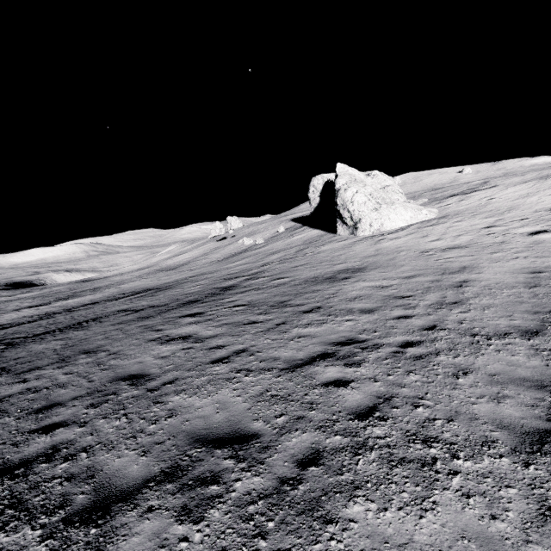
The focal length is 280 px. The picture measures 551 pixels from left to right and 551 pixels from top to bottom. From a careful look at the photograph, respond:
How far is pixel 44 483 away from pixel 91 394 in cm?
278

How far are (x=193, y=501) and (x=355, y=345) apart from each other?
498 centimetres

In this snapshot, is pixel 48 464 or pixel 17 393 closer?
pixel 48 464

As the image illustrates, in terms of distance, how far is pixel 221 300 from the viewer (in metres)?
14.9

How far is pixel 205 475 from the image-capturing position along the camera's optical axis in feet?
12.5

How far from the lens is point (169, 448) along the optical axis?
4434 millimetres

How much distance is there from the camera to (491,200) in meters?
24.5

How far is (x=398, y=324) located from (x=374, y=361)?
2.35 m

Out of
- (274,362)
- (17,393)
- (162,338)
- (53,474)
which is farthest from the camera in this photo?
(162,338)

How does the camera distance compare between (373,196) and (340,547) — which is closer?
(340,547)

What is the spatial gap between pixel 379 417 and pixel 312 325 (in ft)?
15.1

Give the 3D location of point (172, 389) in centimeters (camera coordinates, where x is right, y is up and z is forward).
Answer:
(-234, -259, 625)

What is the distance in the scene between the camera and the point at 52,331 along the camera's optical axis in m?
16.2

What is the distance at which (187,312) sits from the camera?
13547 mm

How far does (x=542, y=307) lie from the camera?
25.9 ft

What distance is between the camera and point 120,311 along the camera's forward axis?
18.7 meters

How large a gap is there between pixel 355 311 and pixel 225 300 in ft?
24.4

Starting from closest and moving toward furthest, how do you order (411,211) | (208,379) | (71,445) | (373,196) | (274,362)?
1. (71,445)
2. (208,379)
3. (274,362)
4. (411,211)
5. (373,196)

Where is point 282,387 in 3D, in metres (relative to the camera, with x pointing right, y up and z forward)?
(0.15, -2.34, 5.74)

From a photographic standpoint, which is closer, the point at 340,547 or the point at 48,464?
the point at 340,547

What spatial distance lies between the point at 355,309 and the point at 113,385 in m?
7.70

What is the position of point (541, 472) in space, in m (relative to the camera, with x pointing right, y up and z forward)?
(3.17, -2.35, 3.29)

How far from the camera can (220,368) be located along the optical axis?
22.7ft
